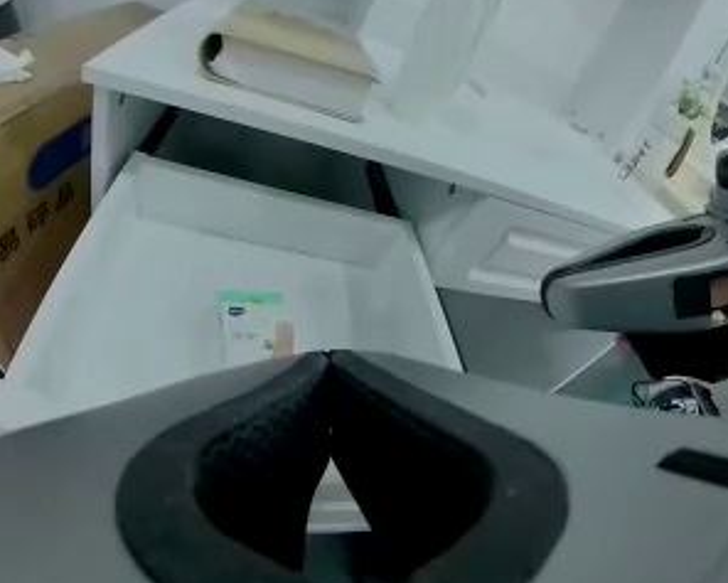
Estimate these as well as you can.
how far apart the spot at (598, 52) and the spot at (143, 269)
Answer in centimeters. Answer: 118.6
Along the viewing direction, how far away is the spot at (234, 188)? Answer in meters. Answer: 0.375
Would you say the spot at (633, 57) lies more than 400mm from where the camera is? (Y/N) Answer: Y
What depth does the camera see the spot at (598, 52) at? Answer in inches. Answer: 32.2
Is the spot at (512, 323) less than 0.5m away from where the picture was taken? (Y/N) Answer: N
